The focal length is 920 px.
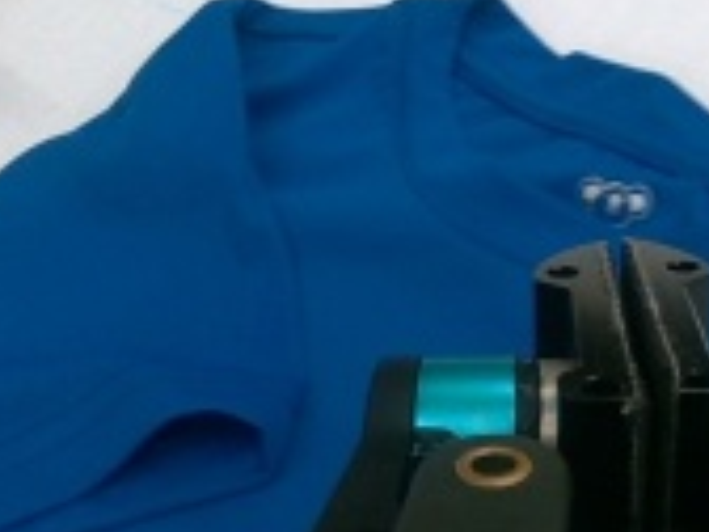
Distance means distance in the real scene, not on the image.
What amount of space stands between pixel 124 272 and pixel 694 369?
175 mm

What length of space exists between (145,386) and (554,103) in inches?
4.64

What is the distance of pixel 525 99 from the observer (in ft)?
0.763

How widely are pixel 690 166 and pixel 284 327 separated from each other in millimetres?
99

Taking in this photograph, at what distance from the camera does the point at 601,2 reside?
255 millimetres

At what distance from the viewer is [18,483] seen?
0.676 feet

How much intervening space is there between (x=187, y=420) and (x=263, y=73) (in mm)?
110

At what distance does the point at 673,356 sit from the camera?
86 mm

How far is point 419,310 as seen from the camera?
204 mm

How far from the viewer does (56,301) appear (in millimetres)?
236

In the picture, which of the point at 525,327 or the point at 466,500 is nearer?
the point at 466,500

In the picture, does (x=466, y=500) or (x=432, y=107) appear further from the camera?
(x=432, y=107)

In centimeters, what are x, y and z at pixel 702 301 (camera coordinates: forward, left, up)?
(10.4, -4.1, -0.4)

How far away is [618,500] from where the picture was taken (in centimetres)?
8.4

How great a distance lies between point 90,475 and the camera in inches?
7.92

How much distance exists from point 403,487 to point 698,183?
14.2 centimetres

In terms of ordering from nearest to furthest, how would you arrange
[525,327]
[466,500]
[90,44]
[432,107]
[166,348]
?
[466,500], [525,327], [166,348], [432,107], [90,44]

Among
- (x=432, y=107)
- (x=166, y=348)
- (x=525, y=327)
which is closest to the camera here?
(x=525, y=327)

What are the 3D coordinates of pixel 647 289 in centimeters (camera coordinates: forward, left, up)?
(10.4, -3.4, -0.3)

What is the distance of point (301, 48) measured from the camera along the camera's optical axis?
0.890 feet

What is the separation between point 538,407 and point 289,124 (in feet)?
0.583

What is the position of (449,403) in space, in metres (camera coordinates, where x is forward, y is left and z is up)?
(0.090, -0.010, -0.014)

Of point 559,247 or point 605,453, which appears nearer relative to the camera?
point 605,453
